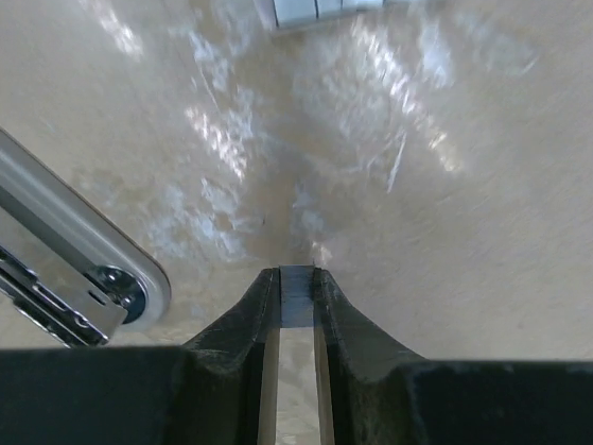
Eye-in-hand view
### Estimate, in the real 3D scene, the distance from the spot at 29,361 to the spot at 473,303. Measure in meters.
0.18 meters

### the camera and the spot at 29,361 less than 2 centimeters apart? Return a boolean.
False

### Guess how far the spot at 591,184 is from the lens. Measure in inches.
6 inches

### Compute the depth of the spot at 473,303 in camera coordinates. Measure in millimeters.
177 millimeters

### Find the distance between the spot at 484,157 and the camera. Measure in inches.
6 inches

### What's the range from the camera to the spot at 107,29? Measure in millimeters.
135 millimeters

